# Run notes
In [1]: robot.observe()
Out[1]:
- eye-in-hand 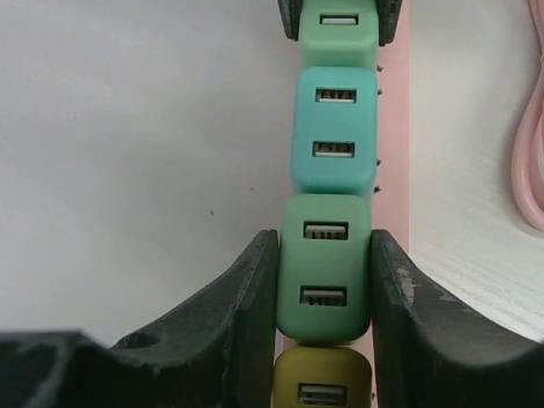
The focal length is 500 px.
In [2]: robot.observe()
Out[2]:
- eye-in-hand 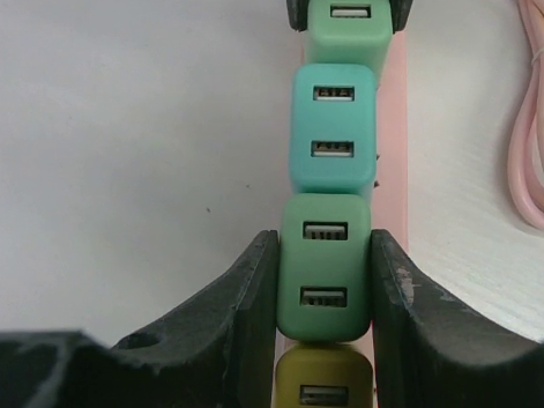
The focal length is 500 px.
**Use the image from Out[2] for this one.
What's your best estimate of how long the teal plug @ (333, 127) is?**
Approximately 4.0 centimeters

